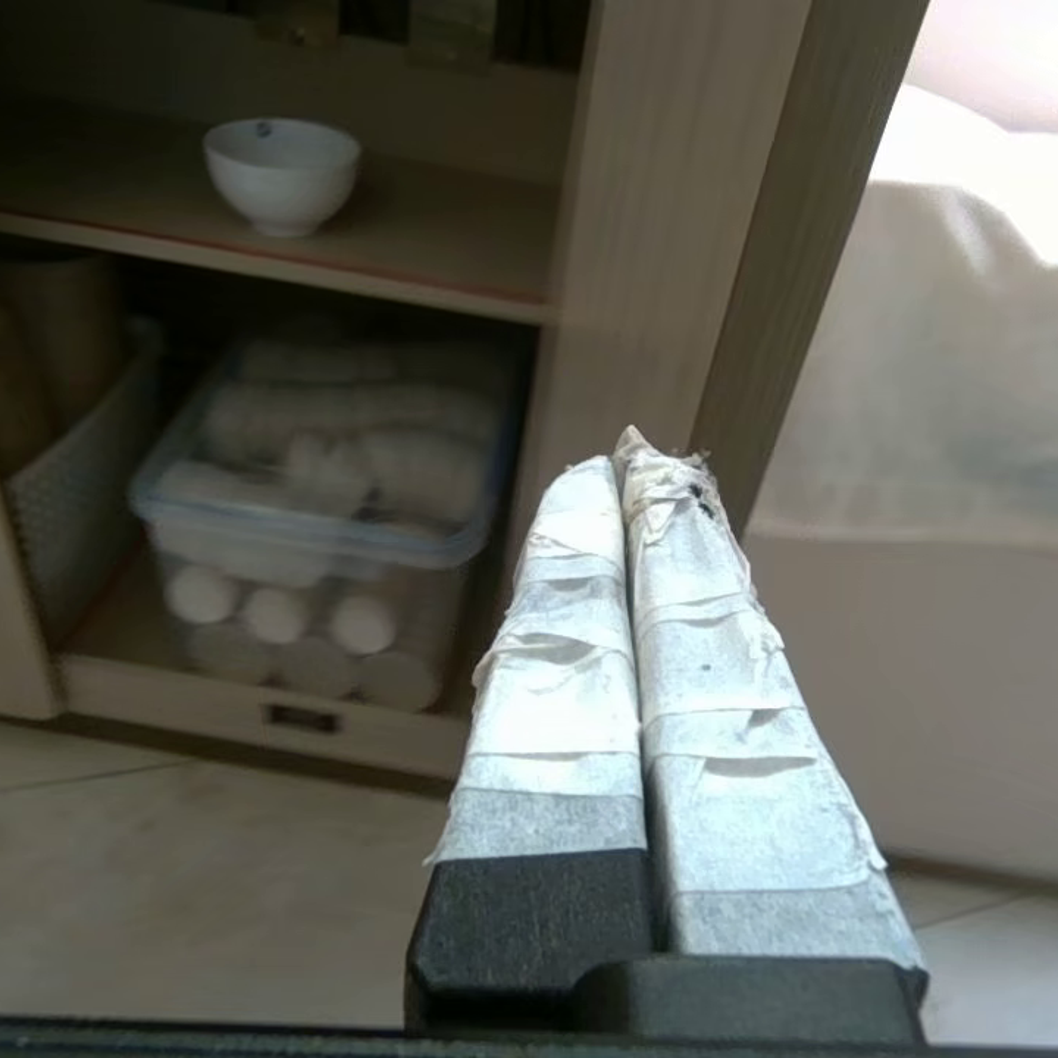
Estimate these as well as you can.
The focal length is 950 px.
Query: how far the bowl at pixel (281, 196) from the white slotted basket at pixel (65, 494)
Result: A string stretched from the bowl at pixel (281, 196) to the white slotted basket at pixel (65, 494) would measure 0.38m.
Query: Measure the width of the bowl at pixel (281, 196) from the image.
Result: The bowl at pixel (281, 196) has a width of 0.11m.
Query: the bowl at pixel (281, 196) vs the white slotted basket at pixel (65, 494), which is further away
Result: Checking the bowl at pixel (281, 196) against the white slotted basket at pixel (65, 494), the farther from the camera turns out to be the white slotted basket.
